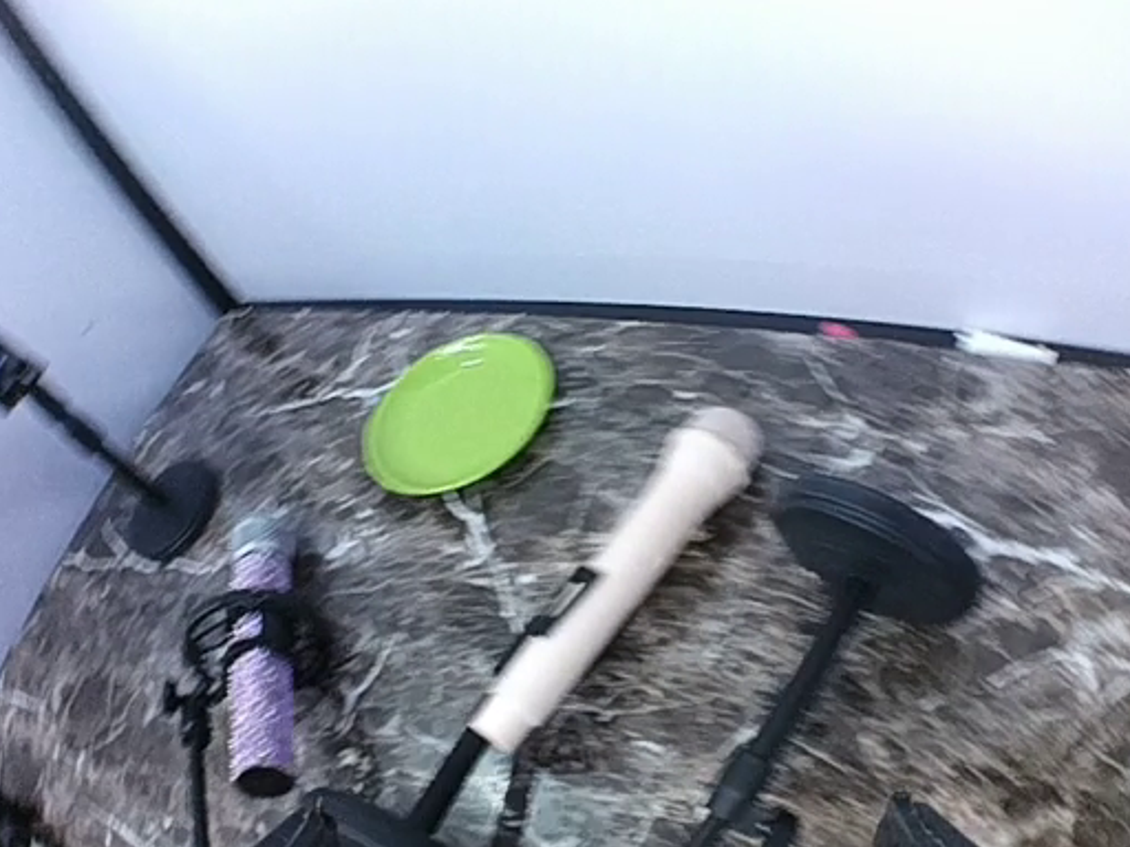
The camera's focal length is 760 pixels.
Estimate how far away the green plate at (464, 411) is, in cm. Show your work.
Actual span ≈ 15.3 cm
Edges: (387, 487), (532, 342)
Apparent span = sqrt((532 - 387)^2 + (487 - 342)^2) = 205 px
Depth = focal length * actual span / apparent span = 760 * 15.3 / 205 = 56.7 cm
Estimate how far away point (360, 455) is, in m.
0.585
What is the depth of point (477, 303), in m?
0.669
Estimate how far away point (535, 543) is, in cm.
48.0
